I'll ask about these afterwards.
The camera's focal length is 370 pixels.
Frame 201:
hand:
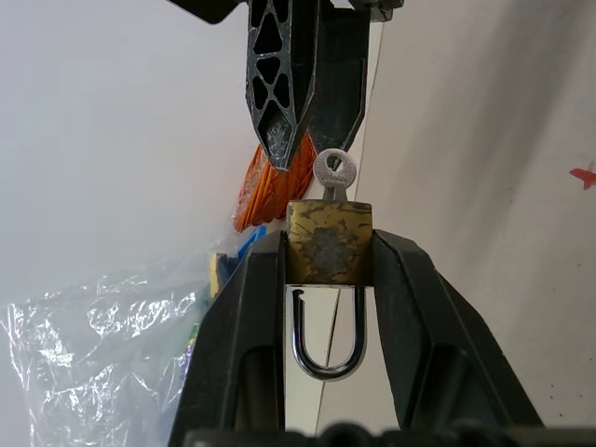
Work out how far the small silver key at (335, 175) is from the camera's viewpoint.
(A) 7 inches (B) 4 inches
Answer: B
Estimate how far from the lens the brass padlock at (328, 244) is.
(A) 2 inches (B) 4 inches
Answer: B
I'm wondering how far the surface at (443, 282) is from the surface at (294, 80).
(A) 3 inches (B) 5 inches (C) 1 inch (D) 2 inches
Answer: A
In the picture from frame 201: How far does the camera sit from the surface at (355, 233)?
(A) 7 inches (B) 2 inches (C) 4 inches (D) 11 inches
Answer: C
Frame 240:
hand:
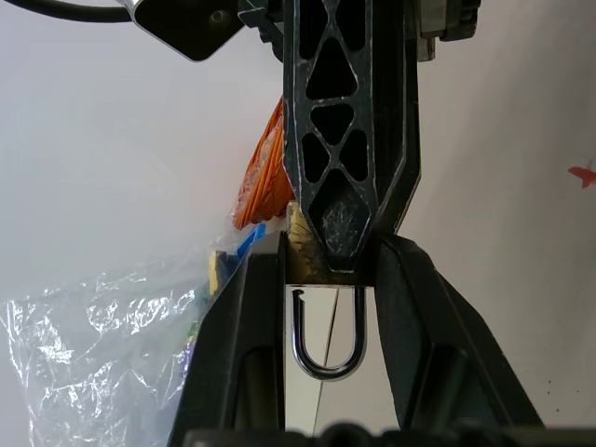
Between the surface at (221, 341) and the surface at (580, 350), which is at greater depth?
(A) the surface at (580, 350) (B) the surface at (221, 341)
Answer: A
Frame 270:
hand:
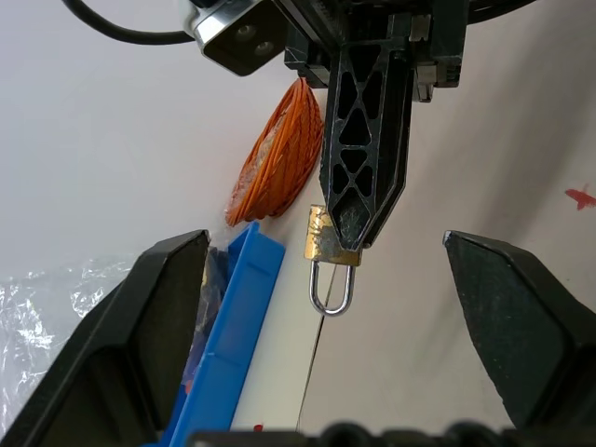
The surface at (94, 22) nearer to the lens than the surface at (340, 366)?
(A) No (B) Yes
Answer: B
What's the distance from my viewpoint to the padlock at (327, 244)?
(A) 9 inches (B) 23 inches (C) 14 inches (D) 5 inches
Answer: D
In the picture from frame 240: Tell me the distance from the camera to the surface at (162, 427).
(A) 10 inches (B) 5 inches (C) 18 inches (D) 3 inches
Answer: C
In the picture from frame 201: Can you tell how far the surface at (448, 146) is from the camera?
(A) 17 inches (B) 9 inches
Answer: B
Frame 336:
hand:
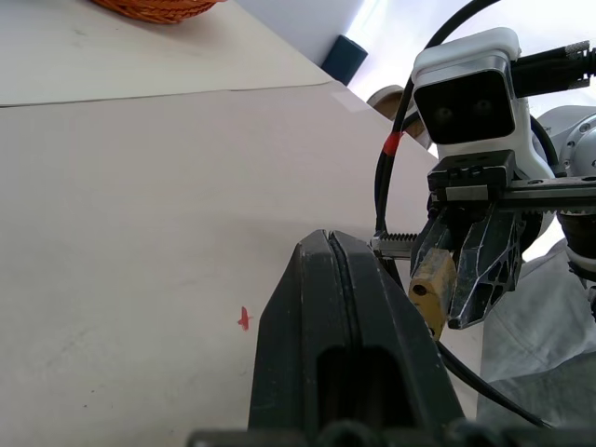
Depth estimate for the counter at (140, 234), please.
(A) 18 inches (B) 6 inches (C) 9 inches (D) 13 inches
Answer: C
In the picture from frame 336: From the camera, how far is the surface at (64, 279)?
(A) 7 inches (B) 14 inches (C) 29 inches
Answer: A
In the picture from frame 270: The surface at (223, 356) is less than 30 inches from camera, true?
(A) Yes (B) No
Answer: A
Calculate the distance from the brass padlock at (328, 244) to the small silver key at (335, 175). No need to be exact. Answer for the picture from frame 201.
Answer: 1 inch
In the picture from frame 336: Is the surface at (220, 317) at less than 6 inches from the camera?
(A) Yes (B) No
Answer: B
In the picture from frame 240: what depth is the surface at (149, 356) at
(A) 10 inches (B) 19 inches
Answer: B
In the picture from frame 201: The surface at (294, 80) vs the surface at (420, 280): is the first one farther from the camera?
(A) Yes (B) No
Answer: A
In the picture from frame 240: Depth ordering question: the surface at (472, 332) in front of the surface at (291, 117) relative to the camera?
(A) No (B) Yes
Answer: B
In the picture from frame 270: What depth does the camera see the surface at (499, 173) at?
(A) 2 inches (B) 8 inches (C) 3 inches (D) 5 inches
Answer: B
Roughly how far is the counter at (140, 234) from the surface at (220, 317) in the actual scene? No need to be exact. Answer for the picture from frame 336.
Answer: 3 inches
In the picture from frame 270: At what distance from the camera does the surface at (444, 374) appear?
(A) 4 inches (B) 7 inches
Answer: B
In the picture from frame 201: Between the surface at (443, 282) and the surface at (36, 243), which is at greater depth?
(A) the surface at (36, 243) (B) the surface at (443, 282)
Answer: A
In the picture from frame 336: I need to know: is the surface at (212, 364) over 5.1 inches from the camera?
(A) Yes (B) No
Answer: A
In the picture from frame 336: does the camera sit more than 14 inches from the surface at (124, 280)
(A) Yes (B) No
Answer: B
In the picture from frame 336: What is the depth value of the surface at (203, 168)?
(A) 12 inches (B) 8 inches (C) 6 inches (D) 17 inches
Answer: A
